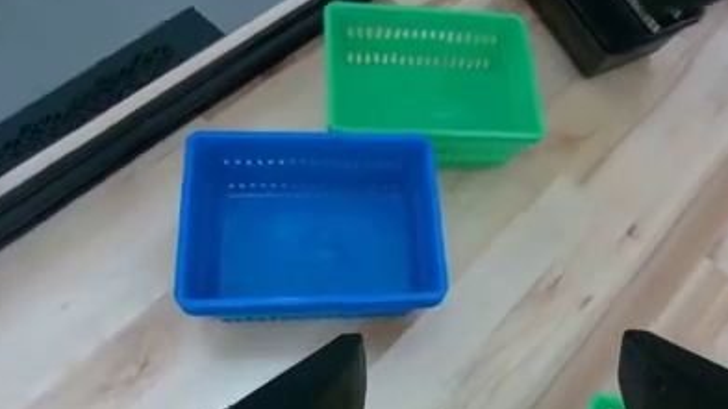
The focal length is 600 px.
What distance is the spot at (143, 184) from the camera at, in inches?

17.8

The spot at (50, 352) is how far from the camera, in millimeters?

392

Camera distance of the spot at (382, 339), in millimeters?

411

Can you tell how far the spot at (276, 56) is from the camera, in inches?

20.2

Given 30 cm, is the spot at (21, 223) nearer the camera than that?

No.

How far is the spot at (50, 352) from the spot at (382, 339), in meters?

0.208

